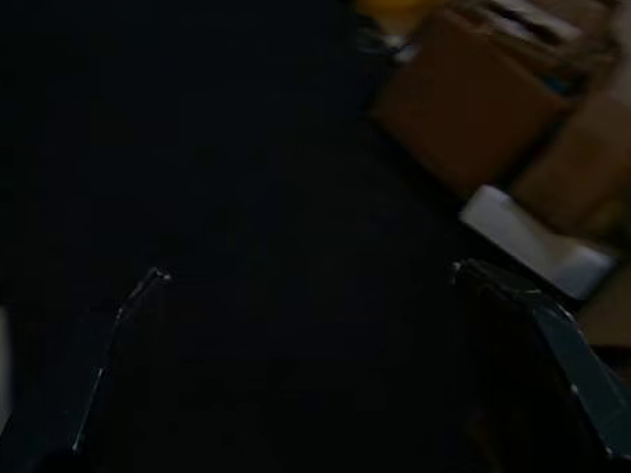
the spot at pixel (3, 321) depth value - 68.8 cm.
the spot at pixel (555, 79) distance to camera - 92.6 cm.
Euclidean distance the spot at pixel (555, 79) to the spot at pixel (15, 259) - 86.4 cm.
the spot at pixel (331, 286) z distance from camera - 87.9 cm.
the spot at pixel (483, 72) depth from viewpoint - 95.2 cm.
